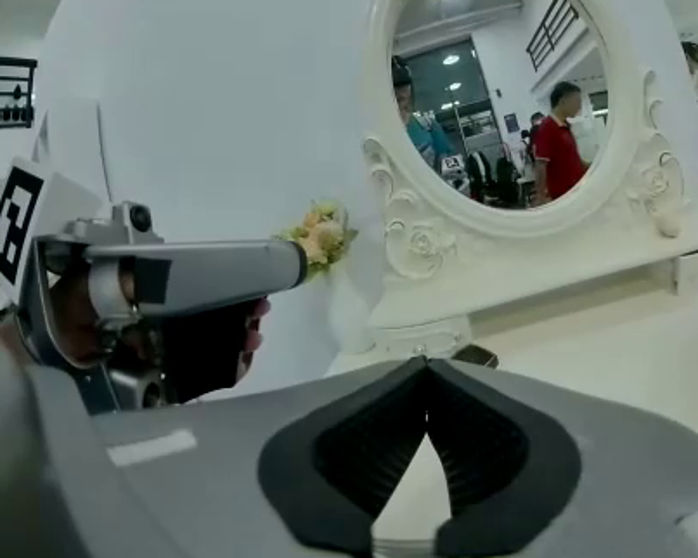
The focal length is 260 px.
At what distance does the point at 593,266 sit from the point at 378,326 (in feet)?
1.270

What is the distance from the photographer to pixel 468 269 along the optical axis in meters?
0.485

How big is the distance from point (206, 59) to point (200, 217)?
0.446m

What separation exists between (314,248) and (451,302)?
263mm

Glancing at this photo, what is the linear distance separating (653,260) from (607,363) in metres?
0.195

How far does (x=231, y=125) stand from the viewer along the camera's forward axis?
61.1 centimetres

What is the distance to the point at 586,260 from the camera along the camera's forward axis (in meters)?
0.331

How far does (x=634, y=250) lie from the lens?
0.274 metres

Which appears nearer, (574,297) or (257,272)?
(257,272)

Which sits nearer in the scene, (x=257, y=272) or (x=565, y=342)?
(x=257, y=272)

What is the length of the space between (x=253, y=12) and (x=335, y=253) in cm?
64.7

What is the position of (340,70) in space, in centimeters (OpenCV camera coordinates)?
(-4.3, -42.6, 45.3)

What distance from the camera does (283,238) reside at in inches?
20.71

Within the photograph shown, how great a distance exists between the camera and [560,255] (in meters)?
0.384

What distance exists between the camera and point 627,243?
0.298m

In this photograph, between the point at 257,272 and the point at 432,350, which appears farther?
the point at 432,350

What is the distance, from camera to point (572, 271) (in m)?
0.329

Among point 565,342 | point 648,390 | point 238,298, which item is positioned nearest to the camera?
point 238,298

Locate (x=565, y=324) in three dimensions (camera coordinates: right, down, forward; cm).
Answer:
(35.9, 9.5, 35.1)

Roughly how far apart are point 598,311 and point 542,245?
163 millimetres

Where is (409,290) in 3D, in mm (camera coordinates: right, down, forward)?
(125, 25, 546)

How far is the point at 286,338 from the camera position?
2.639 feet

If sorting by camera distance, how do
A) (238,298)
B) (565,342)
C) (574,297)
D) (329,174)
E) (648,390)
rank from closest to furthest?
(238,298) < (648,390) < (565,342) < (574,297) < (329,174)
